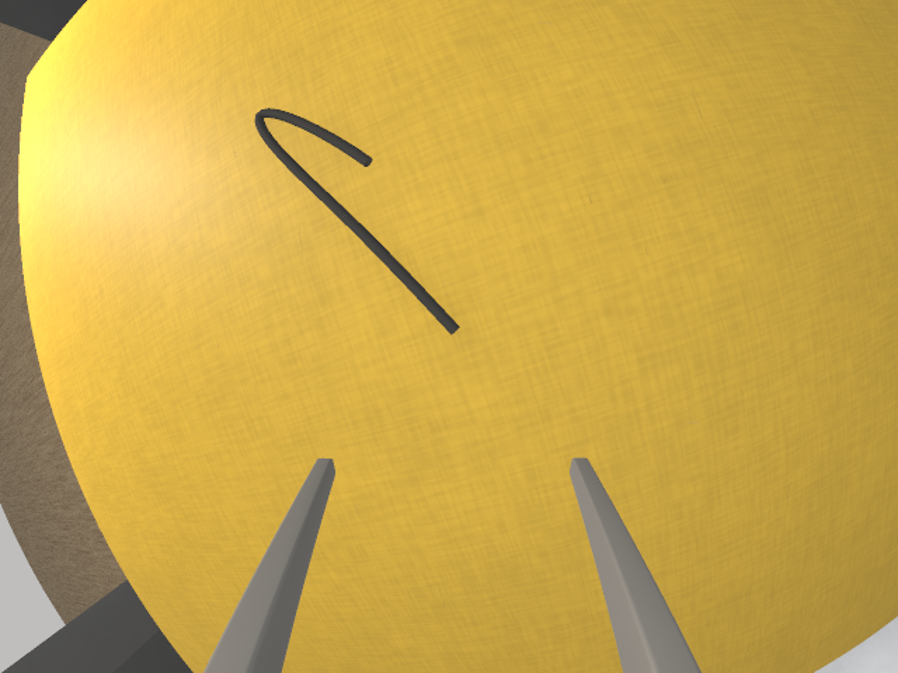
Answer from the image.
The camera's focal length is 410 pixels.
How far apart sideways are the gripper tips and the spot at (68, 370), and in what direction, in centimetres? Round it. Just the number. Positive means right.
-34
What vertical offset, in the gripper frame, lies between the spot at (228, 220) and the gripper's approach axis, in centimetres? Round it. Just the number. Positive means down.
-8
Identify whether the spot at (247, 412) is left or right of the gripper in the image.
left
